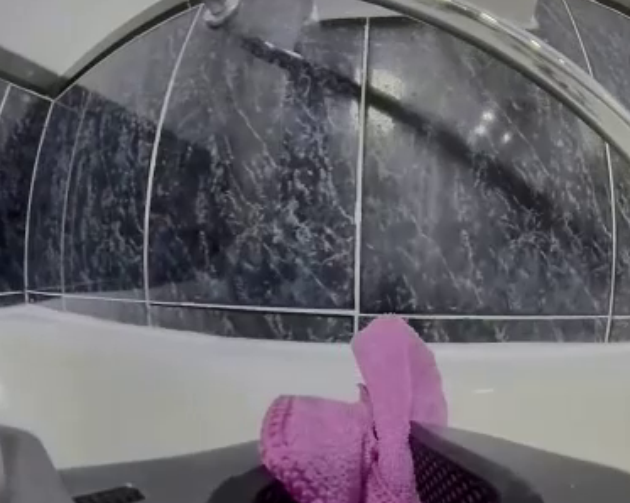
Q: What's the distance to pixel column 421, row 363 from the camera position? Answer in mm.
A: Approx. 94 mm
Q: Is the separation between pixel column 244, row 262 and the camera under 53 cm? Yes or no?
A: Yes
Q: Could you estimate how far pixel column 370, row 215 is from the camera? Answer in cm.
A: Approx. 19.4 cm
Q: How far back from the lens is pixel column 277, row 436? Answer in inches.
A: Approx. 2.9 in
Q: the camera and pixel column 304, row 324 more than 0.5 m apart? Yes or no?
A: No
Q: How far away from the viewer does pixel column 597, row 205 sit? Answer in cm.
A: Approx. 13.3 cm
